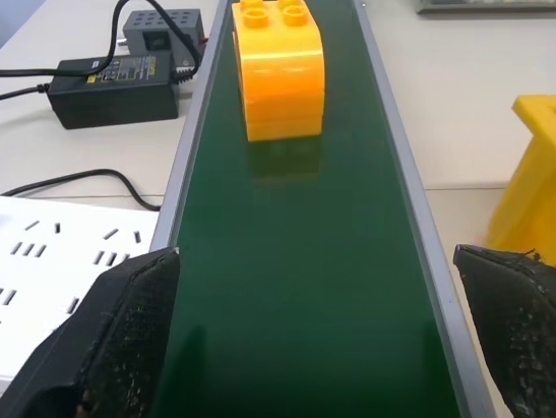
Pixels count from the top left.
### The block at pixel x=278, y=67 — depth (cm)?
roughly 16.0 cm

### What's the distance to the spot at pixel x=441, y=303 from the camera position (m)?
roughly 0.121 m

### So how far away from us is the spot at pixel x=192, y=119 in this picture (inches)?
roughly 7.7 in

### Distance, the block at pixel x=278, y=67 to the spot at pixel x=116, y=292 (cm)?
roughly 11.7 cm

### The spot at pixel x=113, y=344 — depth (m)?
roughly 0.063 m

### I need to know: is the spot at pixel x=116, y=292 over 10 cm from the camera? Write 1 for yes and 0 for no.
0

